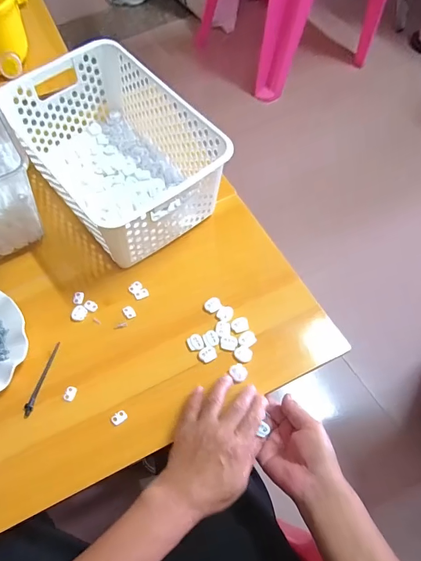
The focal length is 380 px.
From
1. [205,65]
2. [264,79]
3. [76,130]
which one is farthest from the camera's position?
[205,65]

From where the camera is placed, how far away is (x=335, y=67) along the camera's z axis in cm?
156.9

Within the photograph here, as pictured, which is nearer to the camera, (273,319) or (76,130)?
(273,319)

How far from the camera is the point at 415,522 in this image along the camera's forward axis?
2.903 feet

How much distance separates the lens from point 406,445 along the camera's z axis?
92.7 centimetres

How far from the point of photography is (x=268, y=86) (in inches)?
61.67

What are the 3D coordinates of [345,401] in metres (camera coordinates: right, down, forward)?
(0.371, 0.344, 1.034)

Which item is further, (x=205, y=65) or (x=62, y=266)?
(x=205, y=65)

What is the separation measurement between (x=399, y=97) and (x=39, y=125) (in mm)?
1288

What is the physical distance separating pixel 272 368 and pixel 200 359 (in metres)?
0.093

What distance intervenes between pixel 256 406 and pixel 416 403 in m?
0.717

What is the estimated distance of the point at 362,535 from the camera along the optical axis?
342 mm

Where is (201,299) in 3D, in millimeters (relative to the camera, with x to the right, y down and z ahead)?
(-14, 33, 533)

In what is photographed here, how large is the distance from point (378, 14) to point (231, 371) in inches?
58.71

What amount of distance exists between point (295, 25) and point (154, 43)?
1.899 ft

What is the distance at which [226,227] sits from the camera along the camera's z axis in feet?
1.949

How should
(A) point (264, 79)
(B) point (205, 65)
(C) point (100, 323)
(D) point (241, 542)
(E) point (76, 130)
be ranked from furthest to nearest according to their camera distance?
1. (B) point (205, 65)
2. (A) point (264, 79)
3. (E) point (76, 130)
4. (C) point (100, 323)
5. (D) point (241, 542)

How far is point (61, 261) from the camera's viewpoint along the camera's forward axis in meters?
0.560

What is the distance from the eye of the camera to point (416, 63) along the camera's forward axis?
166.6 cm

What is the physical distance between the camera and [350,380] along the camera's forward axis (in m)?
1.032

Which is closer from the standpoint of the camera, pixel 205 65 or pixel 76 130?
pixel 76 130

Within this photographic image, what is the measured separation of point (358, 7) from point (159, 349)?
2041 mm

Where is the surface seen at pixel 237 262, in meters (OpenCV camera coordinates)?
(0.036, -0.018, 0.561)
